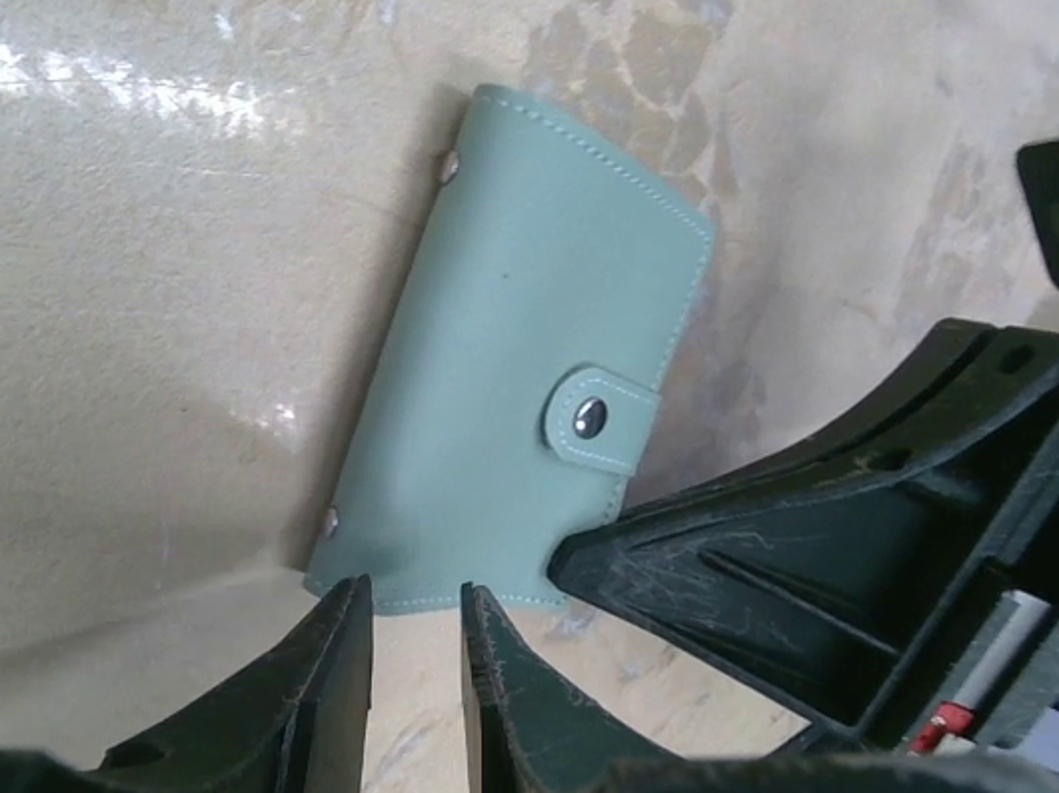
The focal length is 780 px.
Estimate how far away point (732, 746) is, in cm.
36.3
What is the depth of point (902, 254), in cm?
29.5
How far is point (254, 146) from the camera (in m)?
0.128
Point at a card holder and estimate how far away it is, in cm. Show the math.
Pixel: (560, 260)
Opposite edges: (442, 606), (602, 139)
Size in pixels = √((602 - 442)² + (606 - 139)²) = 494 px
True size ≈ 10.2 cm
Depth = focal length · true size / size in pixels = 780 · 10.2 / 494 = 16.1 cm
